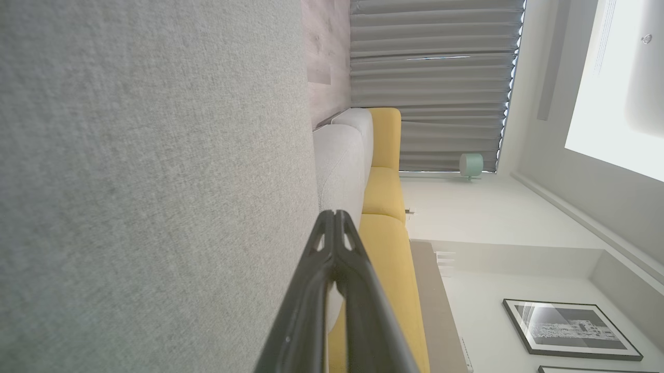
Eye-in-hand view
I need to know which of the spot at (506, 23) and the spot at (75, 205) is farther from the camera.
(A) the spot at (75, 205) (B) the spot at (506, 23)
(B)

how far away is the spot at (430, 136) from the camera in this shot
(A) 3.51 m (B) 2.32 m
(A)

distance from camera to the spot at (298, 213)?
(A) 0.18 m (B) 0.31 m
(B)

Is the spot at (527, 146) at less than 5.7 m from the camera?
(A) Yes (B) No
(A)

What's the range from the camera to the spot at (487, 26)?
(A) 2.91 m (B) 0.72 m (C) 1.44 m (D) 0.35 m
(A)

Estimate how far from the lens the spot at (387, 55) is.
(A) 1.52 m (B) 3.23 m
(B)

Please determine how far apart the spot at (527, 146) and the spot at (430, 136) are.
(A) 2.09 m (B) 1.21 m
(B)

